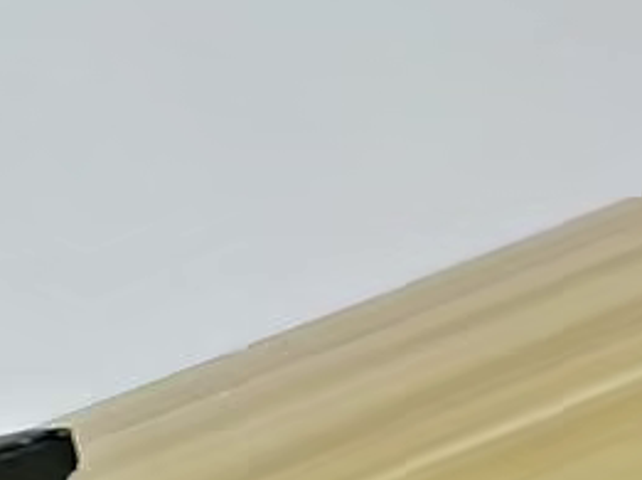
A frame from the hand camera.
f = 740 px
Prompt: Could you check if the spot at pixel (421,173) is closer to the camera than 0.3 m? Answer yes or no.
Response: No

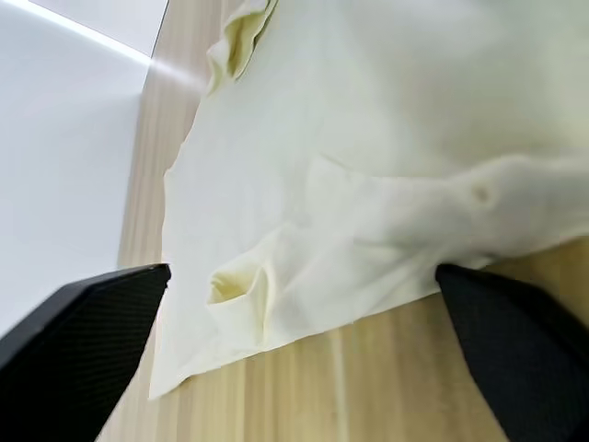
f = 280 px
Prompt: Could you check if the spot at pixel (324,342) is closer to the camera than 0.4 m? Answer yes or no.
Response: Yes

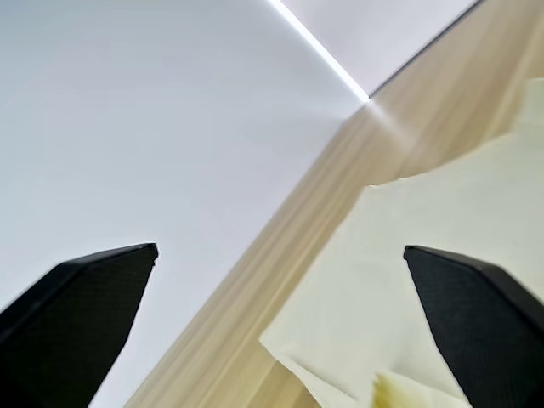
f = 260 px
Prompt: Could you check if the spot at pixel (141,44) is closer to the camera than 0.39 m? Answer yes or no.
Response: No

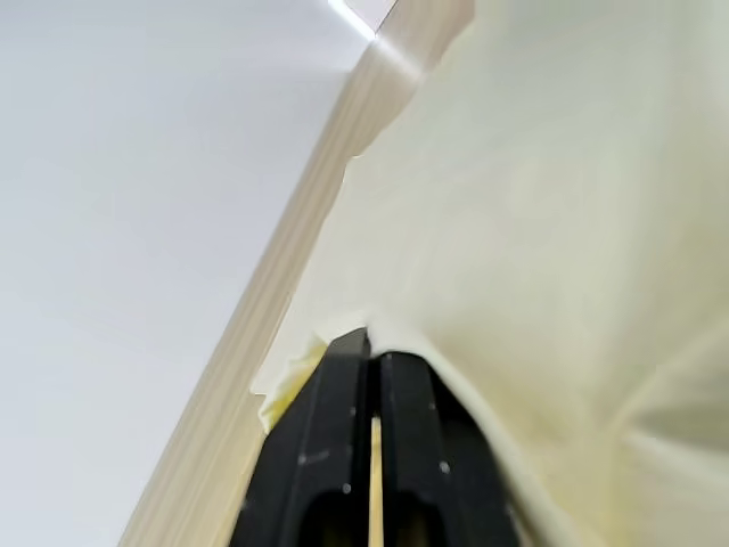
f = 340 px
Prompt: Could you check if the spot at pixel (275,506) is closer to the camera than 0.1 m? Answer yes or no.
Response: Yes

